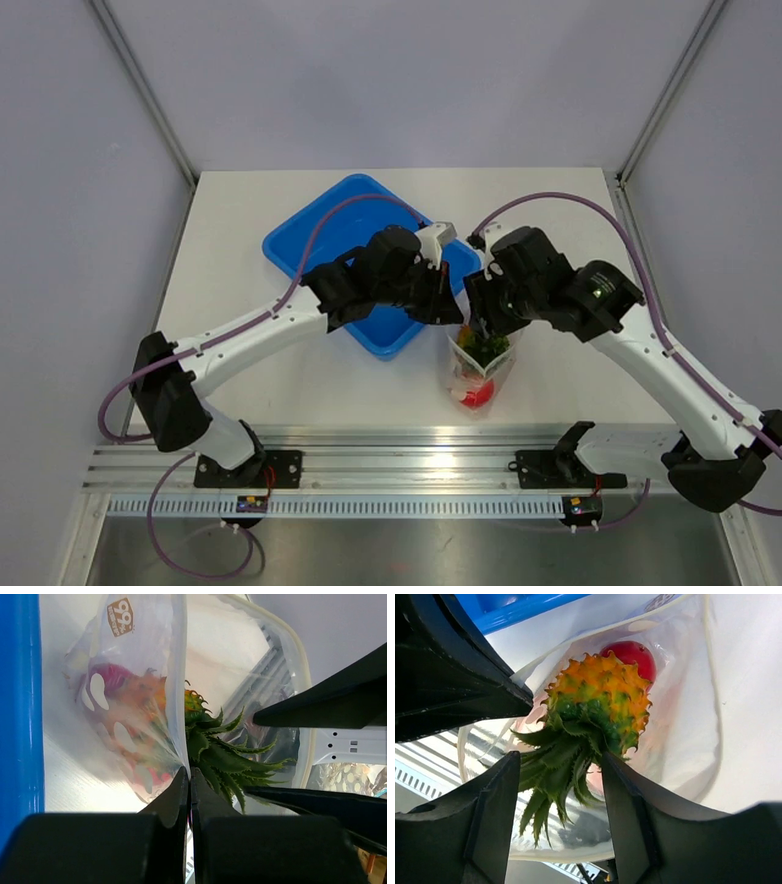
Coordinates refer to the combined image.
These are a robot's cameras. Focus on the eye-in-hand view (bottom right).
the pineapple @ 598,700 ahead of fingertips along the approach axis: 0.073 m
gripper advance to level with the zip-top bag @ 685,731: 0.152 m
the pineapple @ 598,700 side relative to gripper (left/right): right
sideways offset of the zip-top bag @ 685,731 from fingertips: 0.175 m to the right
